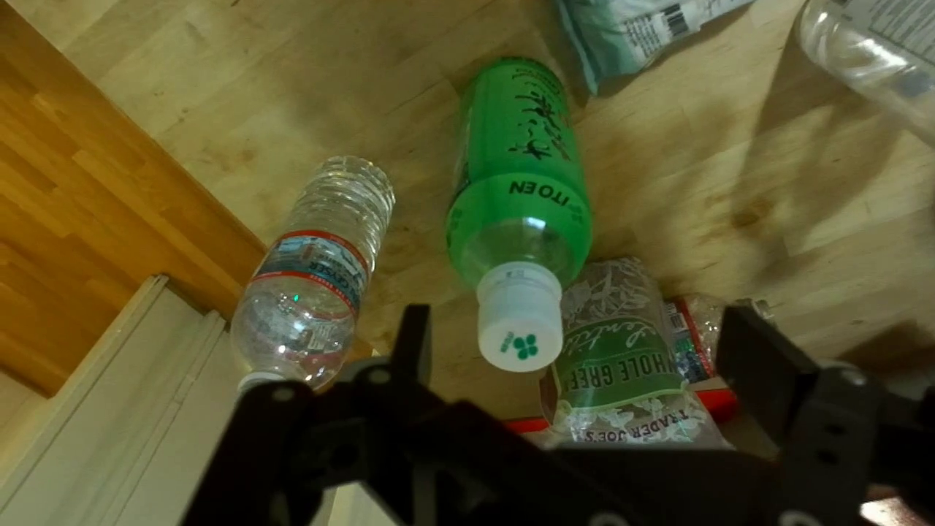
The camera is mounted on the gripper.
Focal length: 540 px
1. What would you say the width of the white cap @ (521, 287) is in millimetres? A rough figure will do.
About 28 millimetres.
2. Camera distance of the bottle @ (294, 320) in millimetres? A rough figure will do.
About 267 millimetres.
